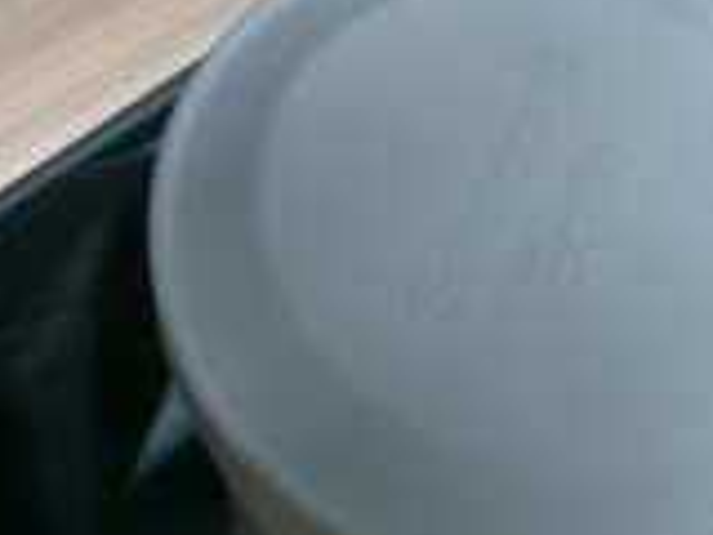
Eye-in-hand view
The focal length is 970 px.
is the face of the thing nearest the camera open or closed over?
It's closed over, with a solid face.
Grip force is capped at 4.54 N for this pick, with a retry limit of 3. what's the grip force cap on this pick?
The grip force cap is 4.54 N.
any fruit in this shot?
No, there's no fruit in view.
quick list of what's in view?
round grey object with raised lettering, black item with a rim, light wood-look surface
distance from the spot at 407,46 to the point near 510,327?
28mm.
